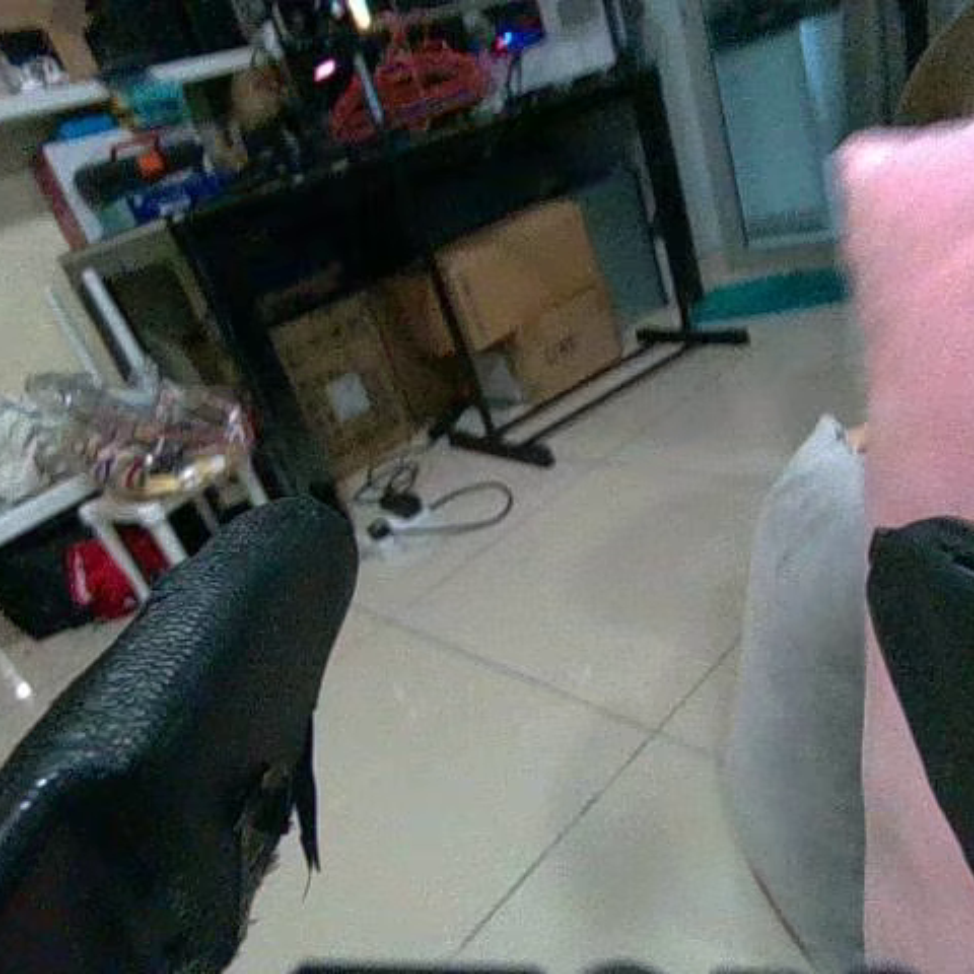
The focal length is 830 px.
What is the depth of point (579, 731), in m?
0.989
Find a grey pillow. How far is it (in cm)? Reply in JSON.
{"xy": [798, 701], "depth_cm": 61.1}
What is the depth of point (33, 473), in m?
1.638
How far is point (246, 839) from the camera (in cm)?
7.1
